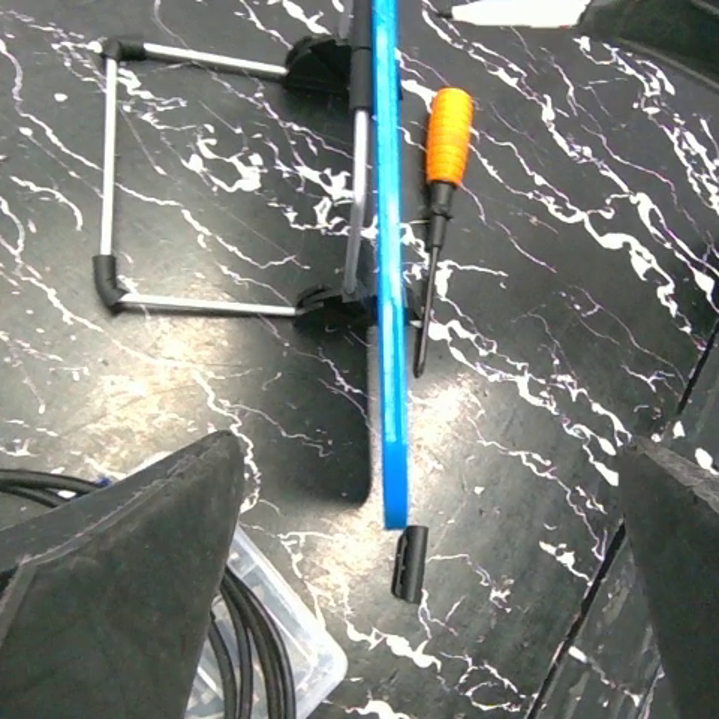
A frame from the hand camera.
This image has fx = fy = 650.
Question: What side-to-side motion aligns the claw with the orange-handled screwdriver?
Answer: Relative to the jaws, the side-to-side position of the orange-handled screwdriver is 1.1 centimeters right.

Question: Depth to the orange-handled screwdriver, please.
Answer: From the viewpoint of this photo, the orange-handled screwdriver is 41.2 centimeters away.

